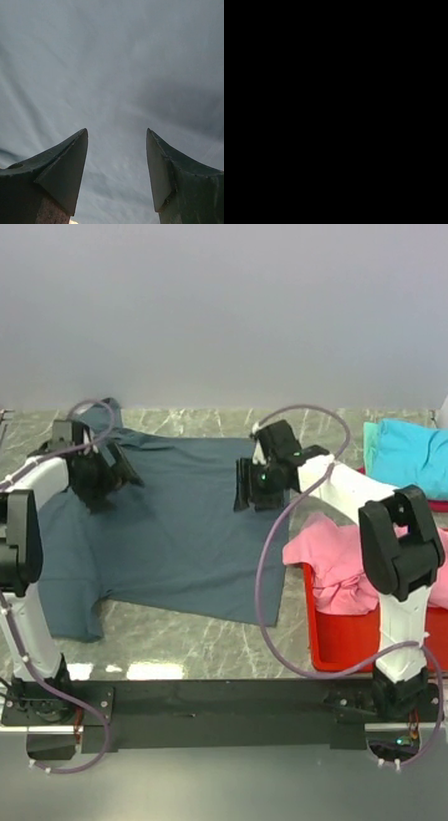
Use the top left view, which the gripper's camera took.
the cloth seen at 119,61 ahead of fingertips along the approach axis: 7.0 cm.
